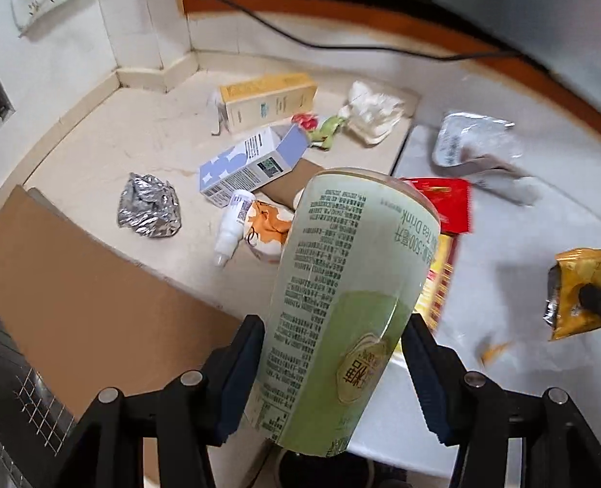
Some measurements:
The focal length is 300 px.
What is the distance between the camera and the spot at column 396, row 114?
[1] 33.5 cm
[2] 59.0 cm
1
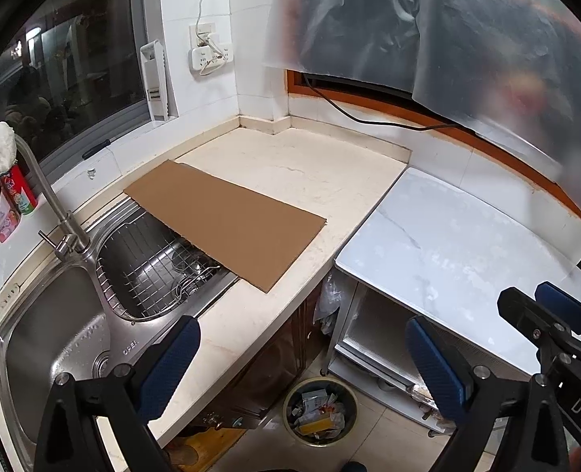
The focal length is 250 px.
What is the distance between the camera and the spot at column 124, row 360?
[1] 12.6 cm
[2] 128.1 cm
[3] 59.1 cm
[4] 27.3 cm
4
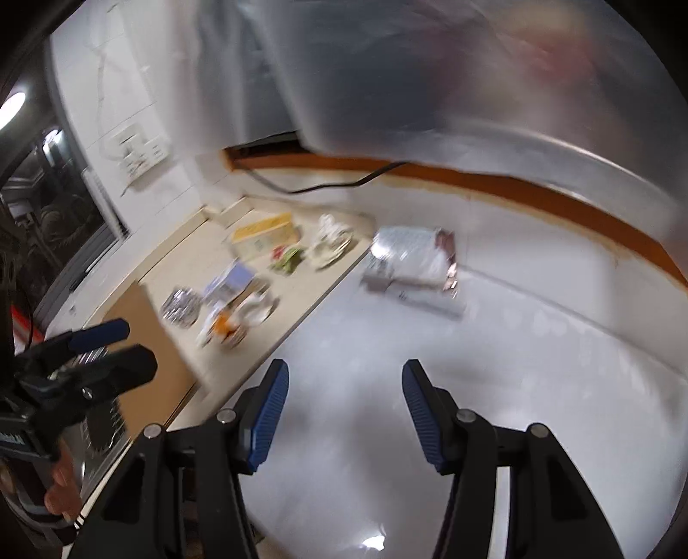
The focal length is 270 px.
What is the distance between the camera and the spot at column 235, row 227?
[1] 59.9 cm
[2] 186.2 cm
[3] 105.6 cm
1
